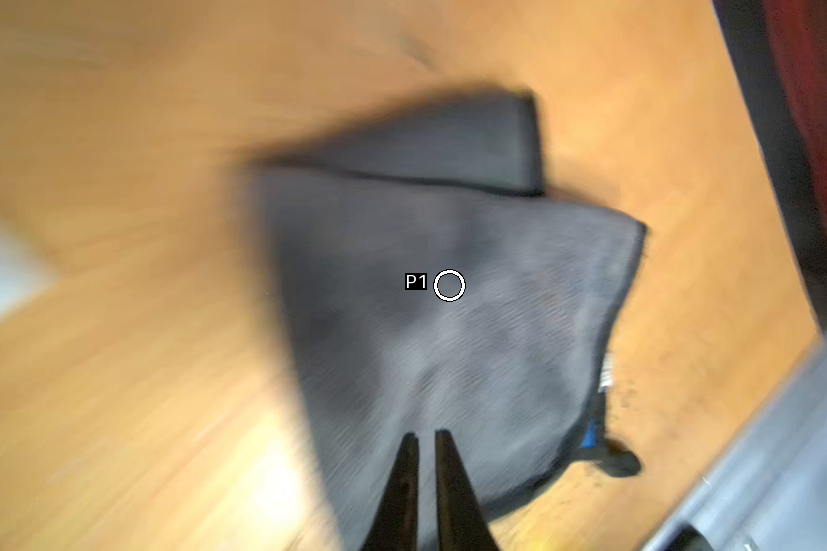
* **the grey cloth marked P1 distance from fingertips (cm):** 6.2
